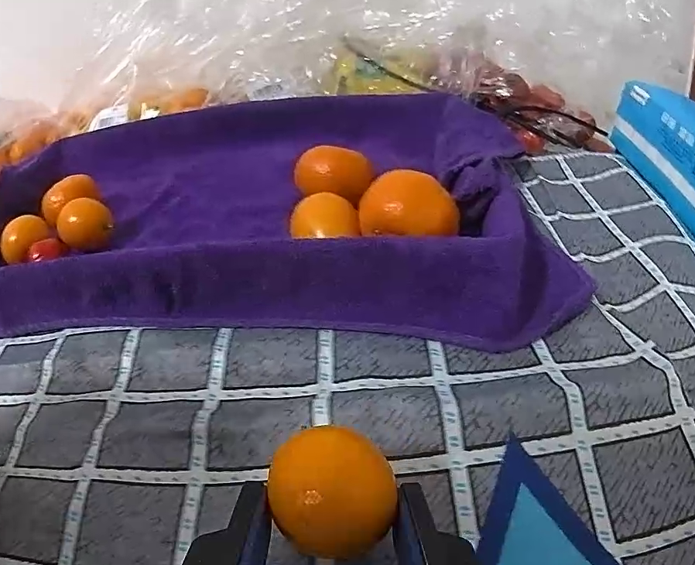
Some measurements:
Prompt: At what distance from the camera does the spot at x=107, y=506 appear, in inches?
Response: About 5.2 in.

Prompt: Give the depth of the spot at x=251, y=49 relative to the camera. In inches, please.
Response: About 15.3 in.

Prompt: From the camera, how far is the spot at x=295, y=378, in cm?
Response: About 17.5 cm.

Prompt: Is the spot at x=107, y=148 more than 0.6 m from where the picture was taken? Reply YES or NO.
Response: NO.

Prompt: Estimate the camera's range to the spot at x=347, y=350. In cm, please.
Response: About 18.2 cm.

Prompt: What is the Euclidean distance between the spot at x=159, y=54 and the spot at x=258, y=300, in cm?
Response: About 34.0 cm.

